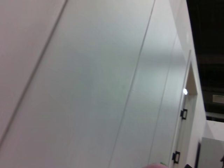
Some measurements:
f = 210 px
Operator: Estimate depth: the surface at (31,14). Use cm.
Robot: around 28.2 centimeters
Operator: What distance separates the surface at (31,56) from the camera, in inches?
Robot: around 11.2 inches
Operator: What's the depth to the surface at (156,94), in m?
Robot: around 0.759 meters
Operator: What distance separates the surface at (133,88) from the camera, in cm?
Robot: around 57.3 centimeters
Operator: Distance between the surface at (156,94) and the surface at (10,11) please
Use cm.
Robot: around 59.1 centimeters
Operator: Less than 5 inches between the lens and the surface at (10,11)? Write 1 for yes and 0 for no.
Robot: 0
